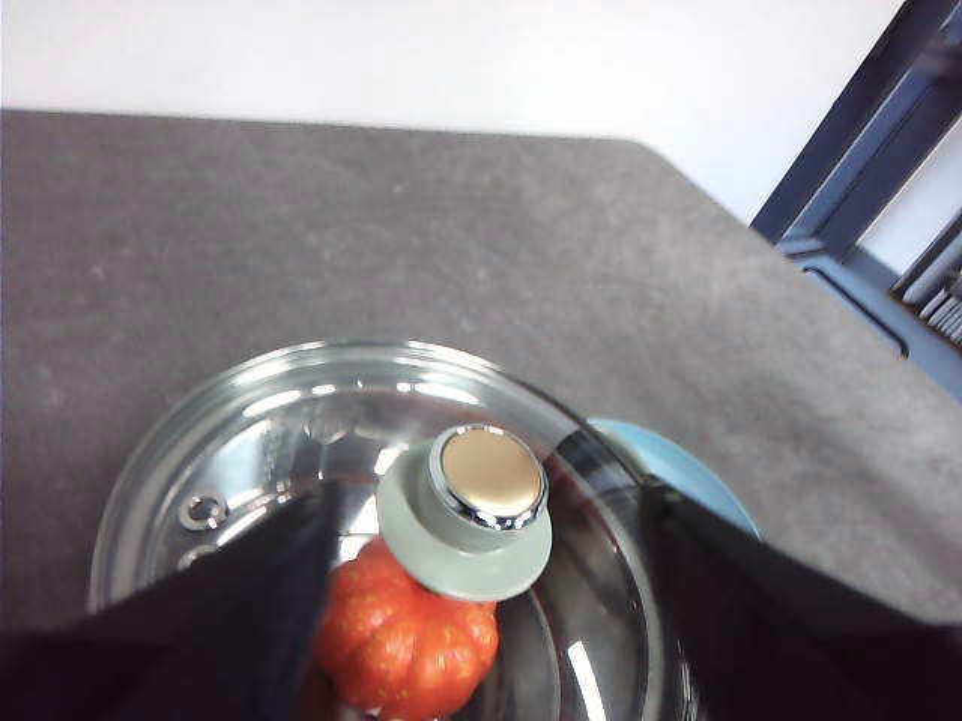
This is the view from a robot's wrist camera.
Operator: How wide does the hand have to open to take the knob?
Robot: The real-world width of the knob is close to 2.3 inches.
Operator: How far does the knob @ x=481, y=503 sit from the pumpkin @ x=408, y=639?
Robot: The pumpkin and the knob are 3.4 inches apart.
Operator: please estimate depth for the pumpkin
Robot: The camera's distance to the pumpkin comes out to 10.9 inches.
